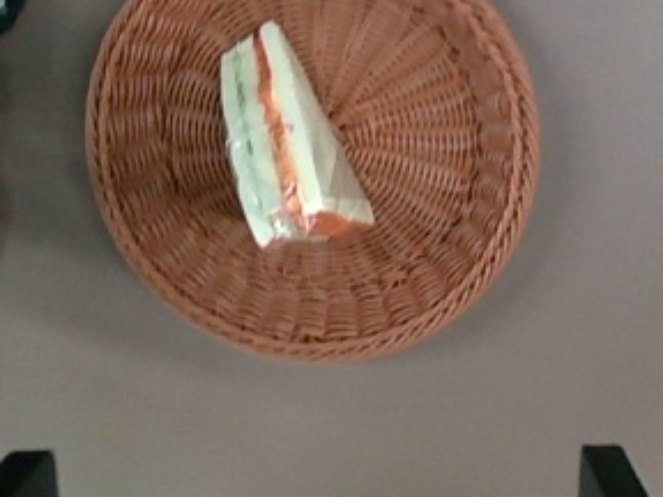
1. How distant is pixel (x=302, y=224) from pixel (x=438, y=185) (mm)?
Straight line: 134 millimeters.
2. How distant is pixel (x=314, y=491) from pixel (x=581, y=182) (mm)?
Straight line: 315 millimeters.
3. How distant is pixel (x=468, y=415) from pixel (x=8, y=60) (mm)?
Straight line: 419 millimeters.
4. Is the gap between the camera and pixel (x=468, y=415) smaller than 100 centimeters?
yes
